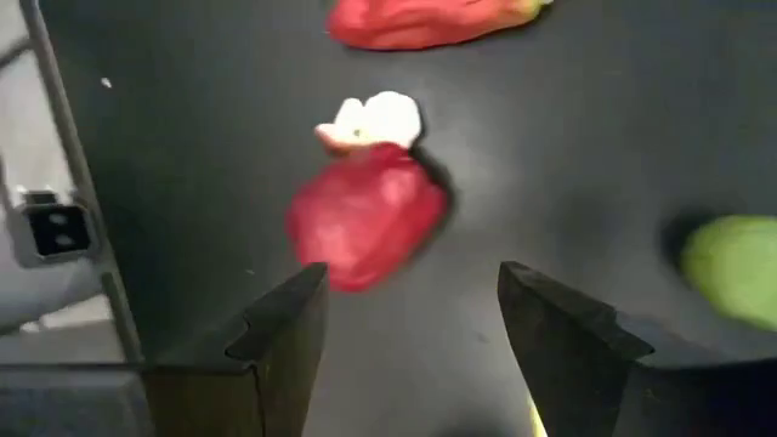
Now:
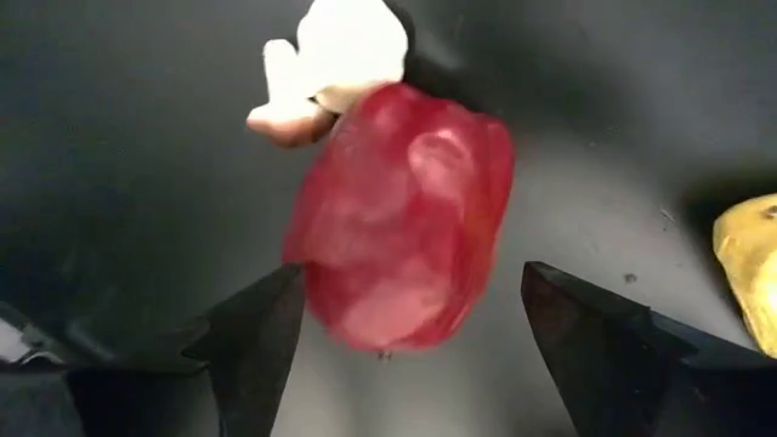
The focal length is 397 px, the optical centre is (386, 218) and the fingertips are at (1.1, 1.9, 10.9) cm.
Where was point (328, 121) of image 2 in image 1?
[356, 148]
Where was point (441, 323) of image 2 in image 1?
[355, 270]
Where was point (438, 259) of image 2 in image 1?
[370, 234]
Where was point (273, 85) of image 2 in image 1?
[340, 118]
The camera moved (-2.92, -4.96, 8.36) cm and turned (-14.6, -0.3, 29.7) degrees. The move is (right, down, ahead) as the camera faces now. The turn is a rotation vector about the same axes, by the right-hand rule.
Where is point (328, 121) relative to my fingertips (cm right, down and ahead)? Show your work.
In image 1: (356, 148)
Lens distortion: small
With the camera's turn undone = (356, 148) rotated by (14.6, 0.3, -29.7) degrees = (296, 68)
Shift in y = 68 − 121 = -53 px
Pixels from centre = 68 − 218 = -150 px
Depth = (focal length × move down − pixels from centre × move ahead) ÷ shift = (397 × (-4.96) − (-150) × 8.36) ÷ (-53) = (-1969.12 − (-1254)) ÷ (-53) = -715.12 ÷ (-53) = 13.5 cm
Right of the camera = (x − centre x) × depth ÷ focal length = (328 − 386) × 13.5 ÷ 397 = -2.0 cm
Down from the camera = (y − centre y) × depth ÷ focal length = (121 − 218) × 13.5 ÷ 397 = -3.3 cm
From the fingertips = (right, down, depth) − fingertips = (-2.0, -3.3, 13.5) − (1.1, 1.9, 10.9) = (-3.1, -5.2, 2.6) cm
If I closed now, would that point be between the fingertips? no
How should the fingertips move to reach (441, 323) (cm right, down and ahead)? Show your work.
In image 1: (355, 270)
Lens distortion: small
With the camera's turn undone = (355, 270) rotated by (14.6, 0.3, -29.7) degrees = (361, 181)
Shift in y = 181 − 323 = -142 px
Pixels from centre = 181 − 218 = -37 px
Depth = (focal length × move down − pixels from centre × move ahead) ÷ shift = (397 × (-4.96) − (-37) × 8.36) ÷ (-142) = (-1969.12 − (-309.32)) ÷ (-142) = -1659.8 ÷ (-142) = 11.7 cm
Right of the camera = (x − centre x) × depth ÷ focal length = (441 − 386) × 11.7 ÷ 397 = 1.6 cm
Down from the camera = (y − centre y) × depth ÷ focal length = (323 − 218) × 11.7 ÷ 397 = 3.1 cm
From the fingertips = (right, down, depth) − fingertips = (1.6, 3.1, 11.7) − (1.1, 1.9, 10.9) = (0.5, 1.2, 0.8) cm
If I closed now, would that point be between the fingertips? maybe
